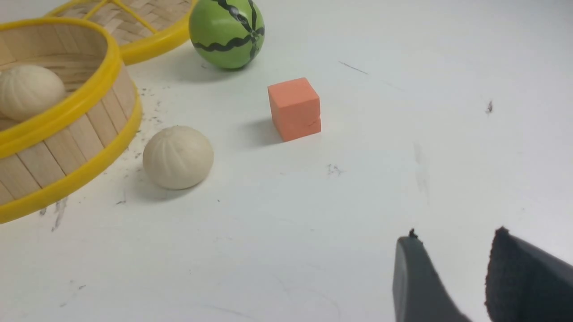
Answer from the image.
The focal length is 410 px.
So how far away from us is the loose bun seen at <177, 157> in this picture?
0.28 meters
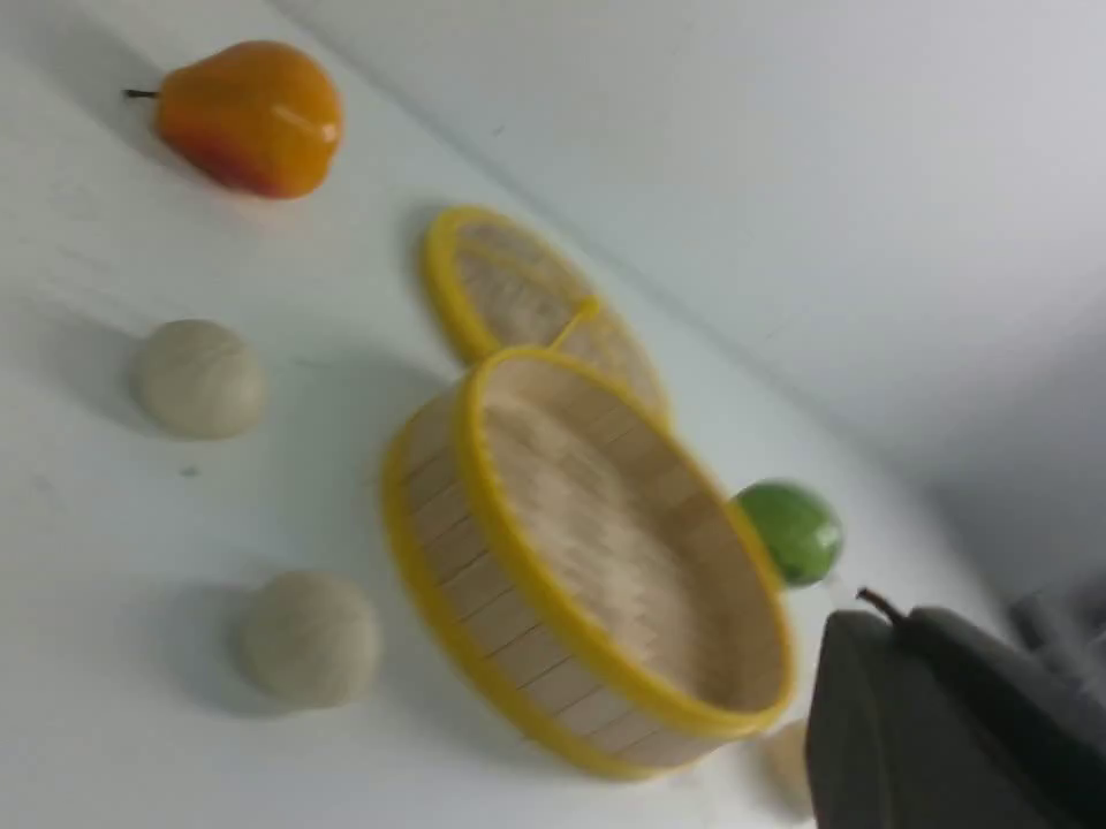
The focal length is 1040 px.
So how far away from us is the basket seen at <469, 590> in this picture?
0.42 meters
